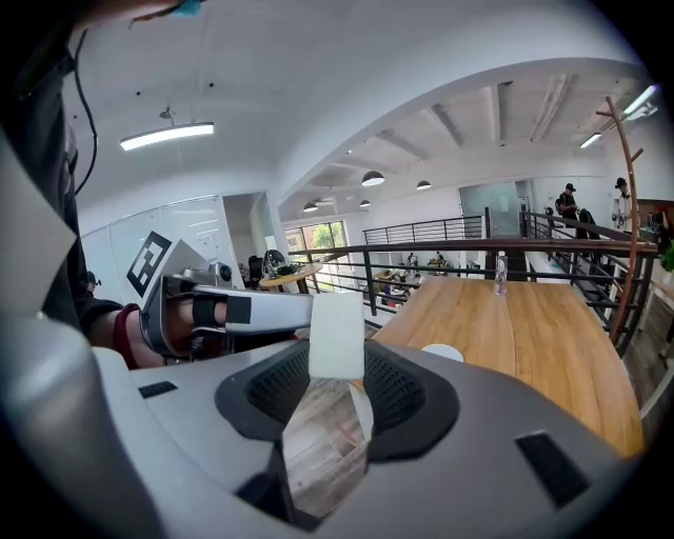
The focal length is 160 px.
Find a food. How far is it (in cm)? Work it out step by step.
Location: (337, 336)
Opposite edges: (309, 334), (363, 336)
Size in the image = √((363 − 309)² + (336 − 334)²) = 54 px
Real size ≈ 3.8 cm
Distance = focal length × real size / size in the image = 160 × 3.8 / 54 = 11.3 cm
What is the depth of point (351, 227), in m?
7.16
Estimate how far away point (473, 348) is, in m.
0.41
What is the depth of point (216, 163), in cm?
210.8
